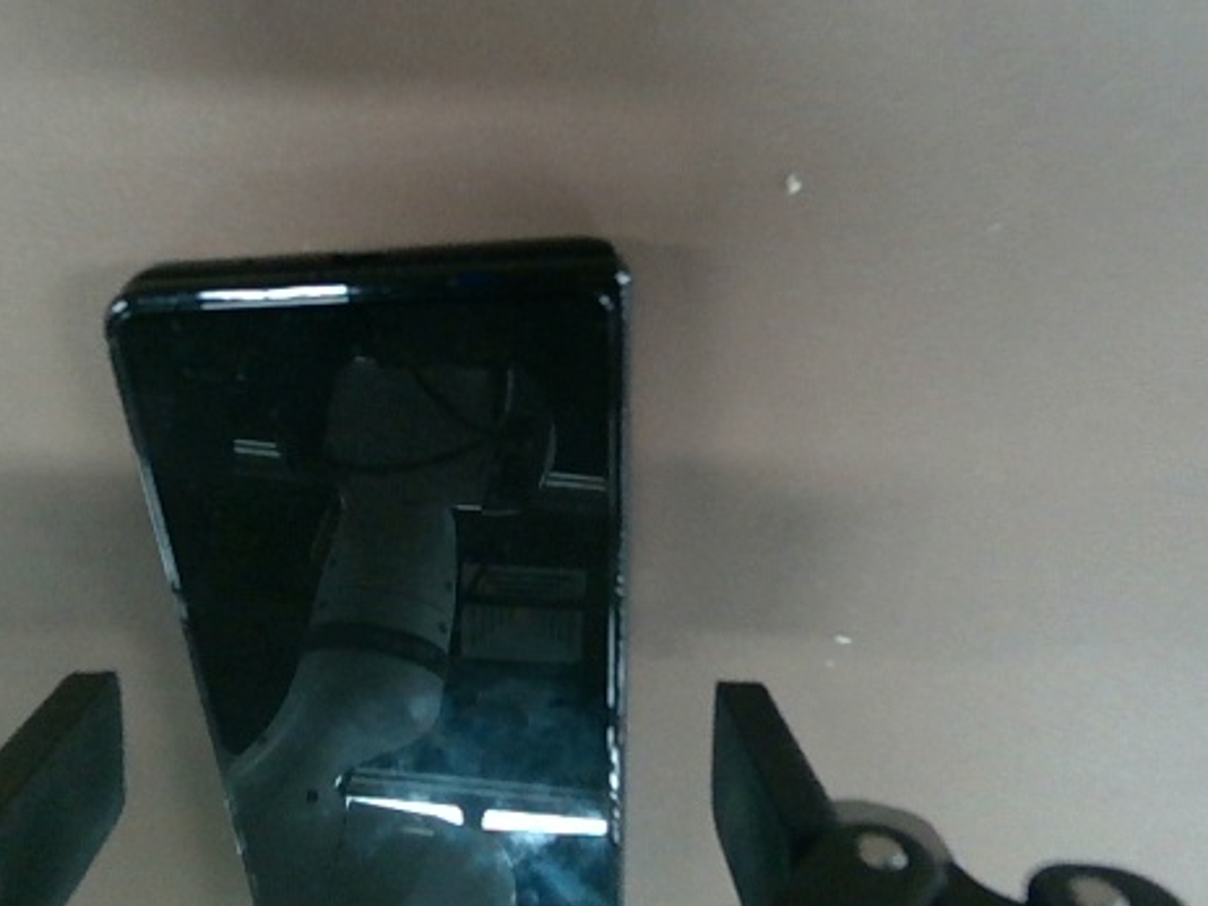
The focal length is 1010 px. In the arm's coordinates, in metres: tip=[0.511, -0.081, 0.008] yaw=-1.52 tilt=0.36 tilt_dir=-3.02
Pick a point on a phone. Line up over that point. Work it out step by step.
Phone: at (378, 438)
Going straight down, the gripper lands at: (427, 695)
Offset right in the image ≈ -0.004 m
Offset up in the image ≈ 0.050 m
Image right, in the arm's axes = (cos(yaw), sin(yaw)) = (cos(-1.52), sin(-1.52)) = (0.051, -0.999)
Image up, in the arm's axes = (-sin(yaw), cos(yaw)) = (0.999, 0.051)
Move = offset right × image right + offset up × image up = -0.004 × (0.051, -0.999) + 0.050 × (0.999, 0.051) = (0.050, 0.007) m
New position = tip + move = (0.511, -0.081) + (0.050, 0.007) = (0.561, -0.074) m
Length of the move = √(0.050² + 0.007²) = 0.050 m
Lined up to begin with (within 0.02 m)? 0.050 ≥ 0.02, so no
